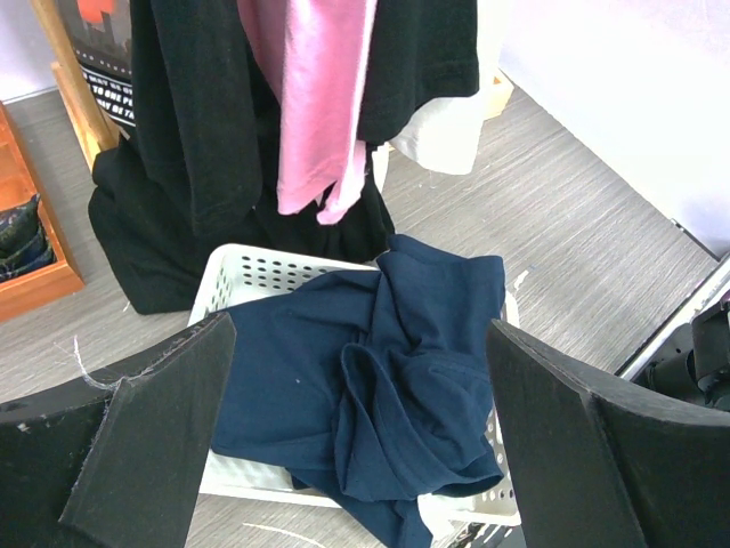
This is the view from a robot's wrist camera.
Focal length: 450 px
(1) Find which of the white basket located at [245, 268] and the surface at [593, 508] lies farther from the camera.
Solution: white basket located at [245, 268]
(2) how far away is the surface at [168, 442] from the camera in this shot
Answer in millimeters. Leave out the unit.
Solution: 101
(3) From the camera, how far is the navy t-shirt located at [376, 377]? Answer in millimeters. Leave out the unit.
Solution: 353
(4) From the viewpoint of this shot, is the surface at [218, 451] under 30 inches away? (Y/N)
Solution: Y
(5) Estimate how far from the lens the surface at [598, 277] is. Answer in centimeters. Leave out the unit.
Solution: 58.0
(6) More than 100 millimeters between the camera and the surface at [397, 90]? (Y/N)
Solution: Y
